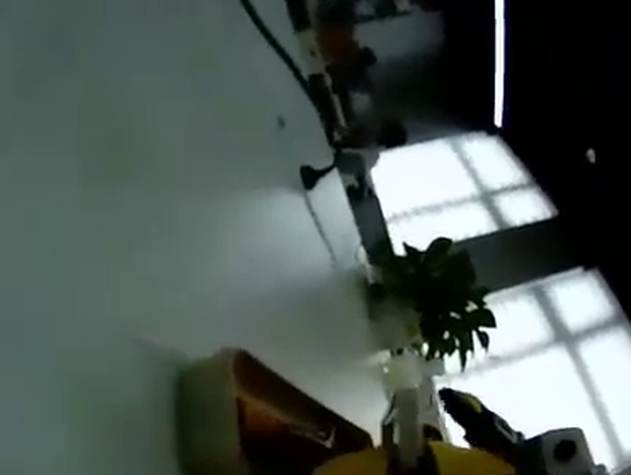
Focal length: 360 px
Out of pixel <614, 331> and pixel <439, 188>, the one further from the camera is pixel <439, 188>.
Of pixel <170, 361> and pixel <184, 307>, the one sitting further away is pixel <184, 307>.
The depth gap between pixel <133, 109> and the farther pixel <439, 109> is 4.4m.
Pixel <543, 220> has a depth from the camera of 2.8m.
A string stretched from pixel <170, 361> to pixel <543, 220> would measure 3.4m.
